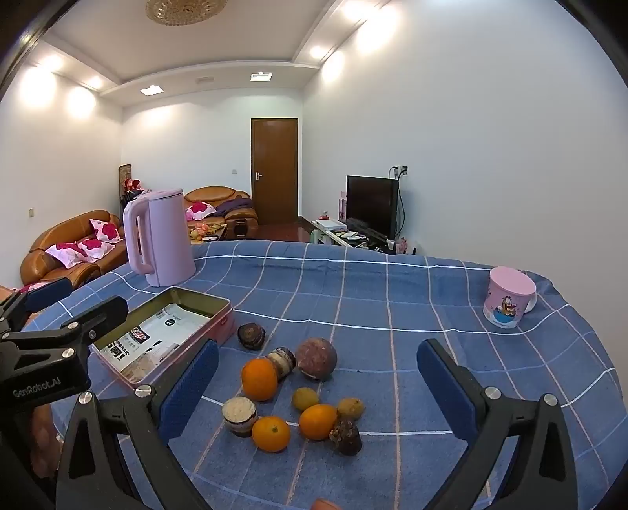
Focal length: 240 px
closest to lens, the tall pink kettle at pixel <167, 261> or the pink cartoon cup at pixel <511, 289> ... pink cartoon cup
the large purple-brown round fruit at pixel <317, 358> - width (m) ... 0.049
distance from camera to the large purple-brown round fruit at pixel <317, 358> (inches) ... 10.0
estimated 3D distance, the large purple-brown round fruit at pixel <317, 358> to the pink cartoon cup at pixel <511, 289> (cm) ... 33.9
